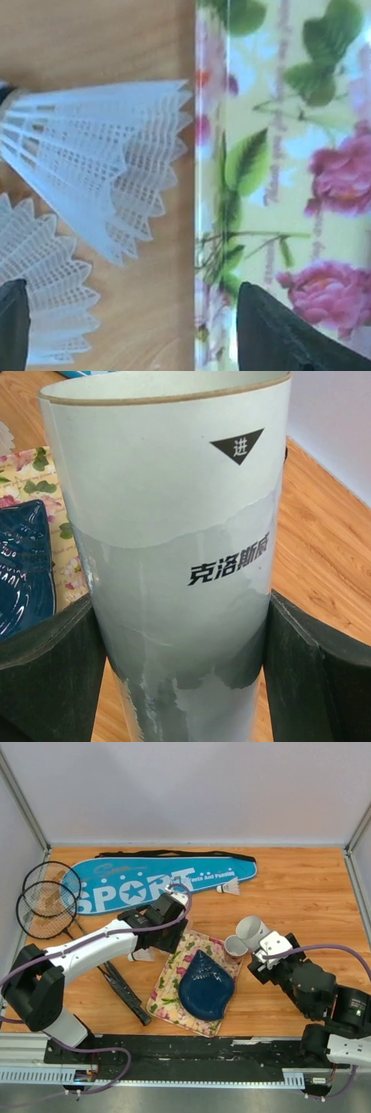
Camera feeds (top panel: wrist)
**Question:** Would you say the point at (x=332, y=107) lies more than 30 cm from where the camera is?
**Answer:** No.

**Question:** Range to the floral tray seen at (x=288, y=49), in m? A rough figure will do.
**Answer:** 0.21 m.

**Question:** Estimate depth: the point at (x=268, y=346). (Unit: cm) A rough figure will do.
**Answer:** 11 cm.

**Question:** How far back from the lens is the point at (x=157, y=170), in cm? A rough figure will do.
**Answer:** 23 cm.

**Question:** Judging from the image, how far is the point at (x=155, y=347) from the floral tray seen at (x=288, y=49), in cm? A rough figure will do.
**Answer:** 13 cm.

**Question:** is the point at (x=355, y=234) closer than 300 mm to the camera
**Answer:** Yes.

